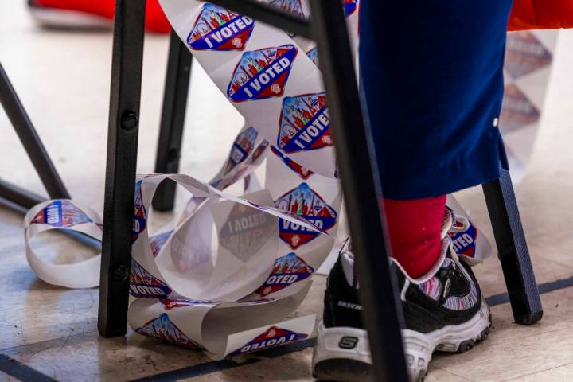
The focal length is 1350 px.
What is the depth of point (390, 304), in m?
1.17
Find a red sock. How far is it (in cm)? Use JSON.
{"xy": [415, 232], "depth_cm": 138.8}
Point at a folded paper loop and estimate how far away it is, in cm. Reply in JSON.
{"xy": [65, 222], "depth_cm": 159.0}
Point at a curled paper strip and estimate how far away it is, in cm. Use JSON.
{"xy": [222, 270], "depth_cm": 155.7}
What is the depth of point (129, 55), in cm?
136.9
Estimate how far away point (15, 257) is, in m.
1.69
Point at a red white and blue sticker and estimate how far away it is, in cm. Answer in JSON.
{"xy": [269, 341], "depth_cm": 139.6}
